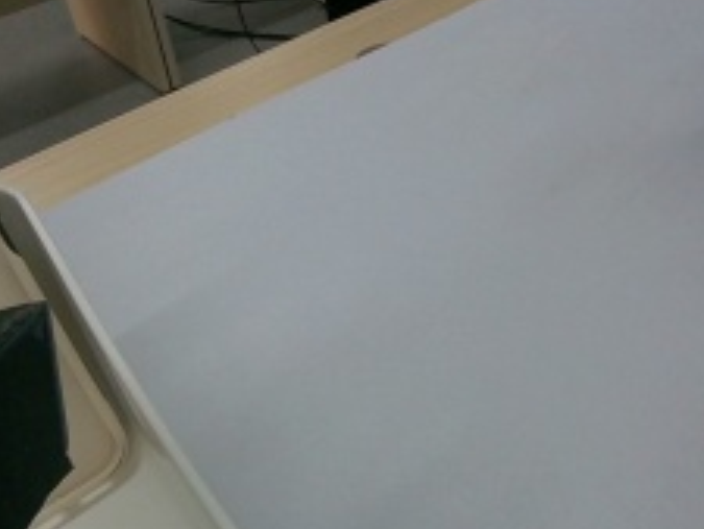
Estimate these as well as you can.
The surface at (470, 311) is at a depth of 31.1 centimetres.
Between the surface at (270, 61) and the surface at (355, 455), the greater distance from the camera belongs to the surface at (270, 61).
Between the surface at (355, 455) and the surface at (270, 61), the distance is 37.7 centimetres.
The distance from the surface at (470, 311) to the surface at (10, 70) is 211.2 centimetres.
Along the camera's viewing axis, the surface at (436, 389) is 28.1 centimetres out.
